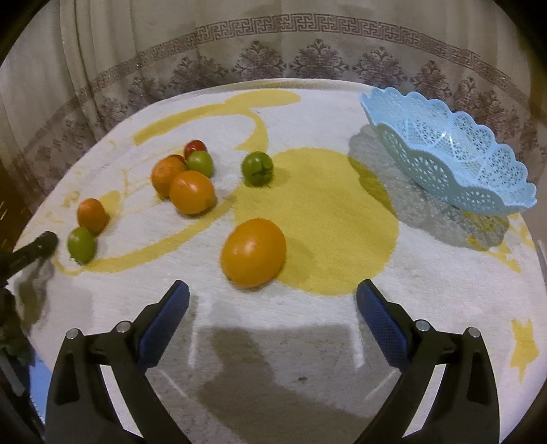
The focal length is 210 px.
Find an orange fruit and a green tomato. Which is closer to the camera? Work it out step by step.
Orange fruit: pixel (253, 253), depth ≈ 11.1 cm
Green tomato: pixel (257, 167), depth ≈ 17.4 cm
Compare the depths: 11.1 < 17.4
Answer: orange fruit
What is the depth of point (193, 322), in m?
0.11
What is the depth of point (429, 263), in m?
0.11
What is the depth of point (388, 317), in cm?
7.1
